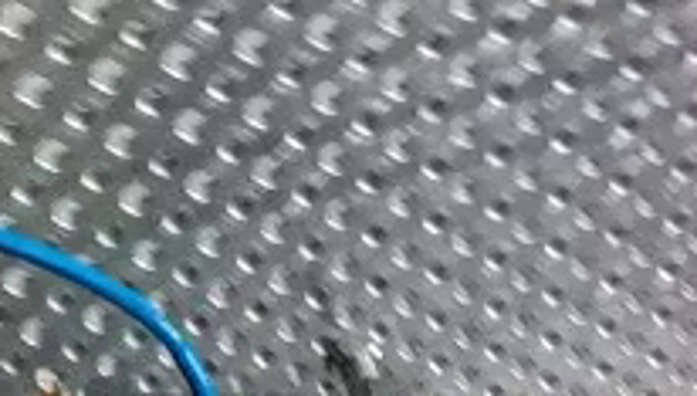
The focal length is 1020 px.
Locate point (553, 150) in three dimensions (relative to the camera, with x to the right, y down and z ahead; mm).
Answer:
(62, -14, 322)

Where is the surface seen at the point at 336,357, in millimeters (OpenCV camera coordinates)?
(-4, 53, 341)

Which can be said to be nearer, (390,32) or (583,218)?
(390,32)

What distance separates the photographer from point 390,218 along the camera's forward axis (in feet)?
1.05

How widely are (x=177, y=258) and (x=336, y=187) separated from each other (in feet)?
0.17

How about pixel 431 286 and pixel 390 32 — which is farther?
pixel 431 286

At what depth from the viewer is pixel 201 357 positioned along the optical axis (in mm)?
330

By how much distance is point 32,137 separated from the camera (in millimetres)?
276

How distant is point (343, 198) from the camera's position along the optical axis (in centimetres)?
31.2

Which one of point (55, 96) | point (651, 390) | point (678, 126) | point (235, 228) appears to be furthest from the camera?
point (651, 390)

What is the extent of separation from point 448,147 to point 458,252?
3.9 centimetres

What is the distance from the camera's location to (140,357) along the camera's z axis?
12.72 inches

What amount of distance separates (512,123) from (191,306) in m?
0.11

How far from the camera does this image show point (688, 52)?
1.037ft

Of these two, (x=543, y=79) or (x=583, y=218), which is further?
(x=583, y=218)

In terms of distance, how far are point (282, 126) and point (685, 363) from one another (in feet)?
0.61

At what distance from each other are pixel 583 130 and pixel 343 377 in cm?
11.1

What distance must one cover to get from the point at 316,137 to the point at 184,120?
1.52 inches

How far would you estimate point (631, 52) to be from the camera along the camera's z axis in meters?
0.31

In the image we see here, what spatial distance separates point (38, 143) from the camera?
278mm

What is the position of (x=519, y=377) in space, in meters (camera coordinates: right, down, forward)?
(0.061, 0.064, 0.368)

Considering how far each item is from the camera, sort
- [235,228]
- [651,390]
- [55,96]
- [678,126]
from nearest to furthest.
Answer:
[55,96]
[235,228]
[678,126]
[651,390]

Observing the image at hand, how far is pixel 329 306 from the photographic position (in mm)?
331
